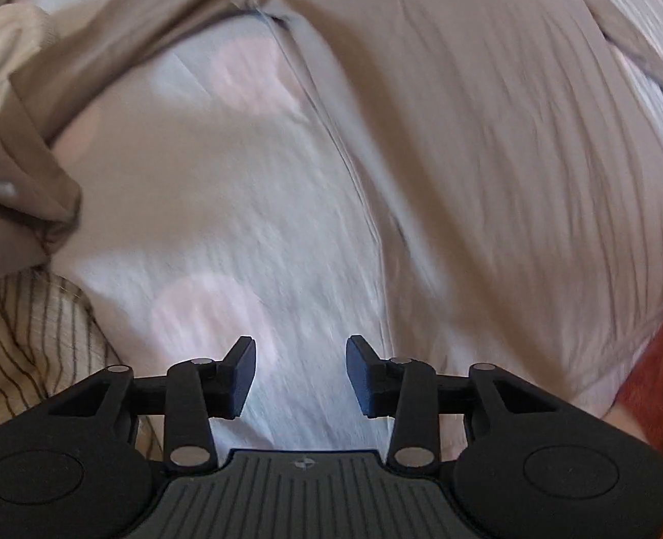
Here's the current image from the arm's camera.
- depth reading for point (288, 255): 0.211 meters.
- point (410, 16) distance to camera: 0.254 meters.
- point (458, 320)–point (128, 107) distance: 0.252 meters.
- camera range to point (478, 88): 0.250 meters.
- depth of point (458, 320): 0.217 meters.
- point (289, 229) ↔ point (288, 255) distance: 0.015 meters.
